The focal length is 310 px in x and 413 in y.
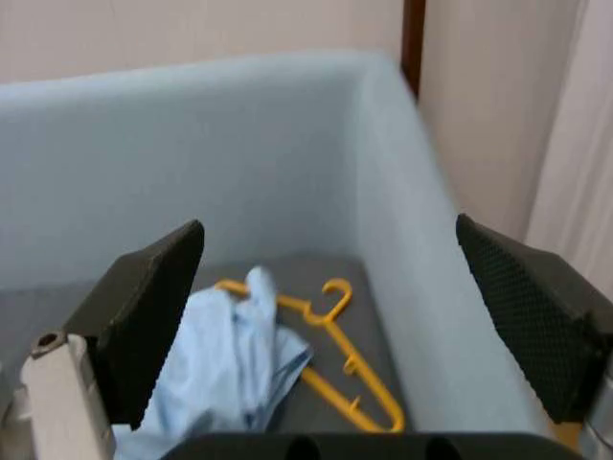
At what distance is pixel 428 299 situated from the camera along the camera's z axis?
0.40m

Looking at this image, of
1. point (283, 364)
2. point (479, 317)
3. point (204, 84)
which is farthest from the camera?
point (204, 84)

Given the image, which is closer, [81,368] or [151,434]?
[81,368]

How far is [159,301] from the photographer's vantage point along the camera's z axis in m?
0.09

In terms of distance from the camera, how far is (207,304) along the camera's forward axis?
50.6 centimetres

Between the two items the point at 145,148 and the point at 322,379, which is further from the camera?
the point at 145,148

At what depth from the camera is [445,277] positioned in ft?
1.29

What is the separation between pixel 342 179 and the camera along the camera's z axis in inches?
30.39

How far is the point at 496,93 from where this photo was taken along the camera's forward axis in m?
0.85

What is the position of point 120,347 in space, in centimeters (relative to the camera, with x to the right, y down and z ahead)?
(-4.4, 2.1, 7.4)

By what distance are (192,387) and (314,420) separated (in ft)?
0.59

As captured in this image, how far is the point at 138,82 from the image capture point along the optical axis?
0.72 metres

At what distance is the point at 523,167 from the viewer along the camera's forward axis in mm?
919

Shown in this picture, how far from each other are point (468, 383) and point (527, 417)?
2.20 inches

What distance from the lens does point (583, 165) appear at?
27.02 inches

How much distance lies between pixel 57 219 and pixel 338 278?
27.78 inches

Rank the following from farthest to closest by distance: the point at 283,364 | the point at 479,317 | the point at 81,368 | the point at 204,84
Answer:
the point at 204,84 → the point at 283,364 → the point at 479,317 → the point at 81,368

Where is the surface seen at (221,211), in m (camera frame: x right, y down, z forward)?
(-0.205, -0.038, 0.782)

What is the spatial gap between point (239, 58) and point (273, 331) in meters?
0.52

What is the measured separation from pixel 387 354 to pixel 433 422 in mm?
168

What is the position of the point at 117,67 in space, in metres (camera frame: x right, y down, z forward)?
(-0.477, -0.314, 0.790)

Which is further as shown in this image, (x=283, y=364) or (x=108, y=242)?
(x=108, y=242)

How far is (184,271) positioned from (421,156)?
501 mm
